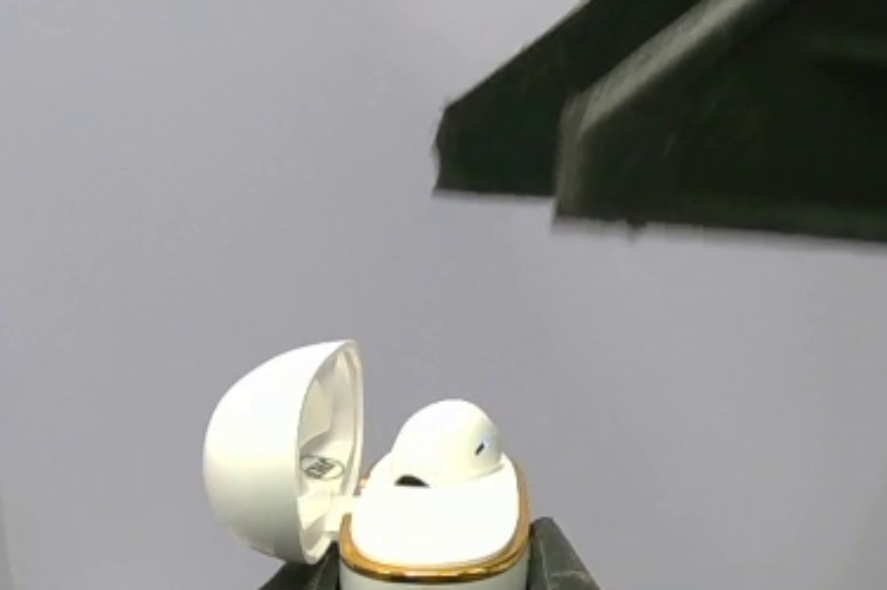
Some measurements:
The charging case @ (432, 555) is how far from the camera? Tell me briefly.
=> Looking through the camera, the charging case @ (432, 555) is about 104 mm away.
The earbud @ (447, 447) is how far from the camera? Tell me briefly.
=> Looking through the camera, the earbud @ (447, 447) is about 127 mm away.
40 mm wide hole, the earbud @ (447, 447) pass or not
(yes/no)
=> Yes.
